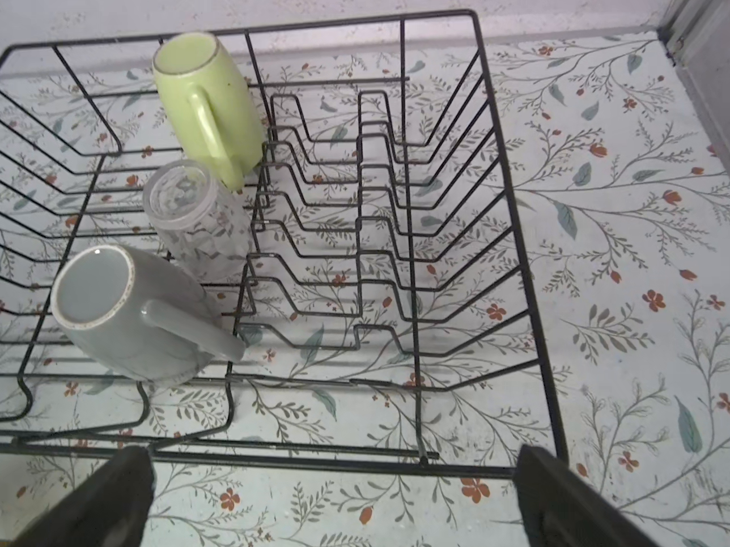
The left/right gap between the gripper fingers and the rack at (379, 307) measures 3.7 centimeters to the right.
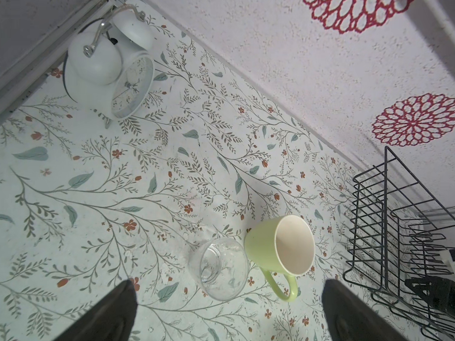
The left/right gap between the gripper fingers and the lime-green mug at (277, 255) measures 5.8 centimeters to the right.
